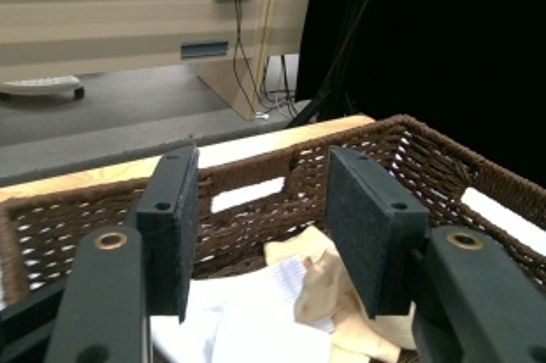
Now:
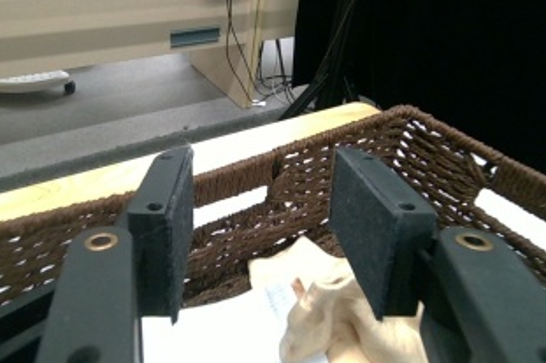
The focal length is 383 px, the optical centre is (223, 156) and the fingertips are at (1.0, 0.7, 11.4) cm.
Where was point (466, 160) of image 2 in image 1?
[454, 162]
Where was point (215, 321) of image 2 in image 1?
[235, 292]
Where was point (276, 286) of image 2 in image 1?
[289, 263]
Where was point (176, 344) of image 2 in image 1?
[203, 308]
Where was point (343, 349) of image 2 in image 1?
[346, 316]
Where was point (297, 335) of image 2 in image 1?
[310, 294]
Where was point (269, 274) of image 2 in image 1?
[282, 255]
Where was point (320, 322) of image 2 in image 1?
[329, 285]
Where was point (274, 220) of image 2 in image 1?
[288, 208]
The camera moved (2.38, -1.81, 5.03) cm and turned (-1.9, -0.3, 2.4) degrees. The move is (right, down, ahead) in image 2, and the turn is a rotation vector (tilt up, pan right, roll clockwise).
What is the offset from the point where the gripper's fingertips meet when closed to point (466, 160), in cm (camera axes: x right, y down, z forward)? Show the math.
Match in image 1: (454, 162)
Lens distortion: small
Without the rotation = (454, 162) rotated by (1.9, 0.3, -2.4) degrees = (457, 140)
Parallax in y = 140 - 160 = -20 px
Pixels from centre = 140 - 156 = -16 px
Depth = (focal length * move down - pixels from centre * move ahead) / parallax = (383 * (-1.81) - (-16) * 5.03) / (-20) = (-693.23 - (-80.48)) / (-20) = -612.75 / (-20) = 30.6 cm
Right of the camera ~ 19.6 cm
Down from the camera ~ 0.3 cm
Offset = (right, down, depth) - fingertips = (19.6, 0.3, 30.6) - (1.0, 0.7, 11.4) = (18.6, -0.4, 19.2) cm
Between the fingers? no
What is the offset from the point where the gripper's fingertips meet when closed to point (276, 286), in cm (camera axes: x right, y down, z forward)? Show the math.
Match in image 1: (289, 263)
Lens distortion: small
Without the rotation = (289, 263) rotated by (1.9, 0.3, -2.4) degrees = (295, 247)
Parallax in y = 247 - 286 = -39 px
Pixels from centre = 247 - 156 = 91 px
Depth = (focal length * move down - pixels from centre * move ahead) / parallax = (383 * (-1.81) - 91 * 5.03) / (-39) = (-693.23 - 457.73) / (-39) = -1150.96 / (-39) = 29.5 cm
Right of the camera = (x - centre x) * depth / focal length = (276 - 223) * 29.5 / 383 = 4.1 cm
Down from the camera = (y - centre y) * depth / focal length = (286 - 156) * 29.5 / 383 = 10.0 cm
Offset = (right, down, depth) - fingertips = (4.1, 10.0, 29.5) - (1.0, 0.7, 11.4) = (3.1, 9.3, 18.1) cm
Between the fingers? no
